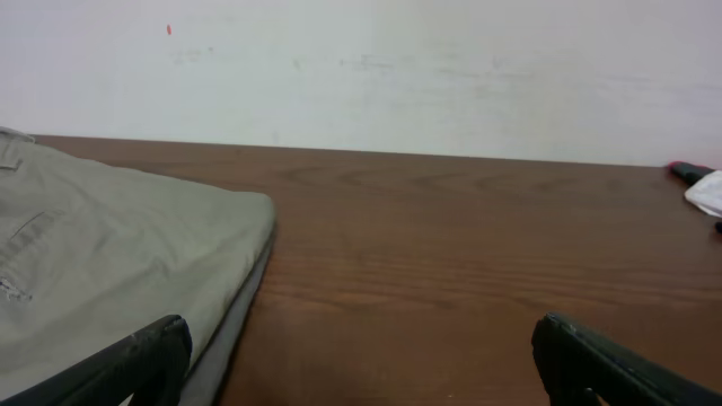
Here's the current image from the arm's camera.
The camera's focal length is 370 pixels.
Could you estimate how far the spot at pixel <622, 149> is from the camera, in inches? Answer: 26.5 in
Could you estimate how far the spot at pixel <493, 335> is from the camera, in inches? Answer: 12.4 in
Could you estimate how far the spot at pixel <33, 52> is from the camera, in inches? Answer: 19.8 in
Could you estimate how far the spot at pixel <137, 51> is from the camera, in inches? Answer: 20.2 in
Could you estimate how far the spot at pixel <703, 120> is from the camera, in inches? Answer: 25.8 in
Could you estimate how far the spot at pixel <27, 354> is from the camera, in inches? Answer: 7.8 in
